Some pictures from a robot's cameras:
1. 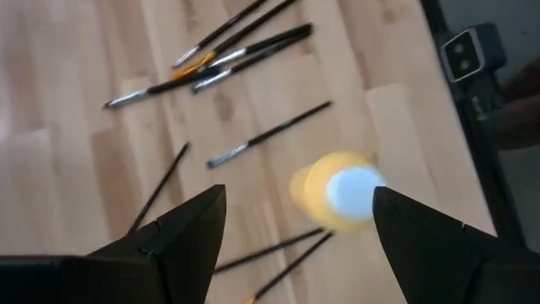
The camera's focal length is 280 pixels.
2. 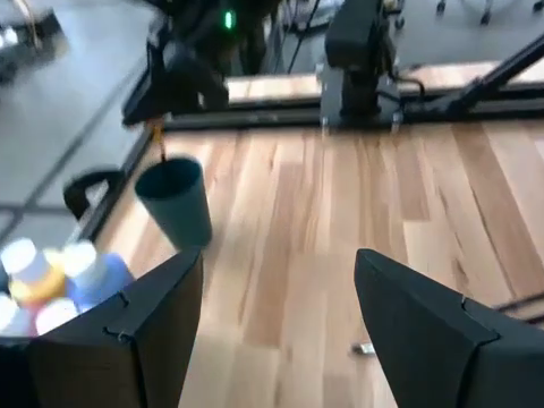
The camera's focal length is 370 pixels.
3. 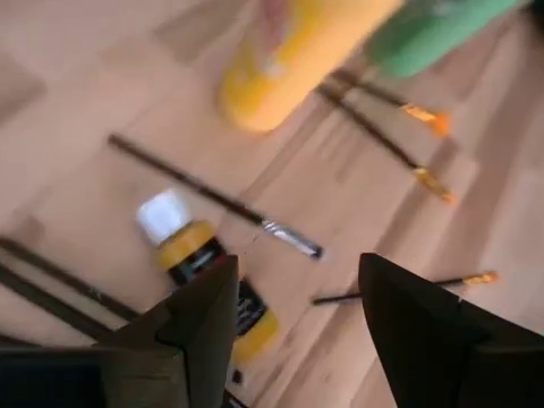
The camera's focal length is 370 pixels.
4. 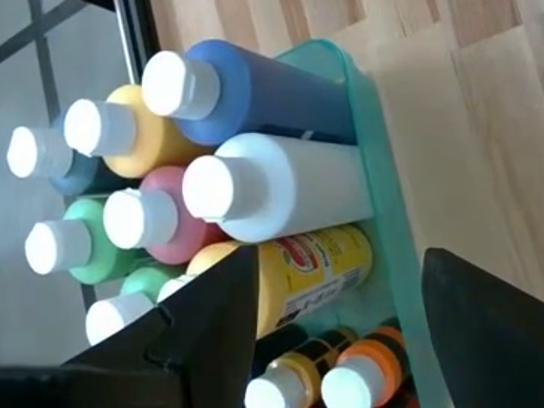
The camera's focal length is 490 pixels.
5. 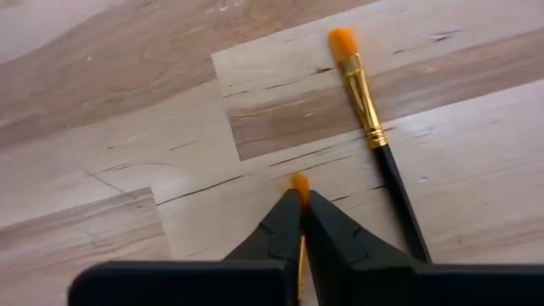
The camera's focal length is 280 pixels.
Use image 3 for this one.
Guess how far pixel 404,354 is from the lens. roughly 79 millimetres
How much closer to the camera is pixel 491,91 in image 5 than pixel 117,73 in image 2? 2895 millimetres
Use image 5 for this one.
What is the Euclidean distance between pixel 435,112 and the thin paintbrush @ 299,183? roughly 53 millimetres
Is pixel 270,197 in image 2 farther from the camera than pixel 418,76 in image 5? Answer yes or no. yes
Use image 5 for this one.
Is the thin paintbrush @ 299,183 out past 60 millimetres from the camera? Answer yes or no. yes
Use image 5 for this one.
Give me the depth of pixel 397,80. roughly 95 millimetres
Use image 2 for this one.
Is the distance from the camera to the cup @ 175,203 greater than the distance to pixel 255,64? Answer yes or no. no
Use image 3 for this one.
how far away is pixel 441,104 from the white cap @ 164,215 roughly 261 millimetres
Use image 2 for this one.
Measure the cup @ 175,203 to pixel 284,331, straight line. roughly 177 millimetres
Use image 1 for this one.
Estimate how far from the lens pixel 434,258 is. roughly 70 millimetres
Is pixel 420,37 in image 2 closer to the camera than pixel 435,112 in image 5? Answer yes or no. no
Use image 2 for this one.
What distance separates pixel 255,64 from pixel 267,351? roughly 1957 millimetres
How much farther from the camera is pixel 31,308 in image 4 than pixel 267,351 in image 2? 1647 millimetres
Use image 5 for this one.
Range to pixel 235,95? roughly 100 millimetres
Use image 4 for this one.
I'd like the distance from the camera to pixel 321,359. roughly 296 millimetres
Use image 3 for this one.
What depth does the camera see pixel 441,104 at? roughly 322 millimetres
